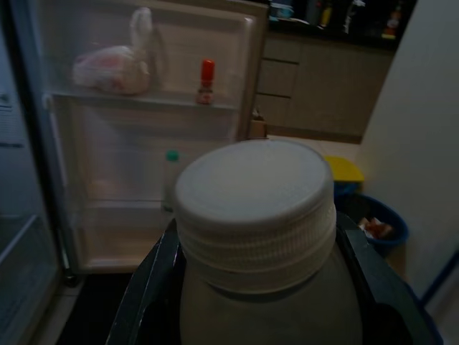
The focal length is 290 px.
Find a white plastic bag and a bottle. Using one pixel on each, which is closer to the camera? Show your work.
White plastic bag: at (115, 70), depth: about 46.3 cm
Bottle: at (204, 97), depth: about 52.4 cm
Depths: 46.3 < 52.4
Closer to the camera: white plastic bag
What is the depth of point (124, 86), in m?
0.474
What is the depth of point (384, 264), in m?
0.068
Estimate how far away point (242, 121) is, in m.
0.561
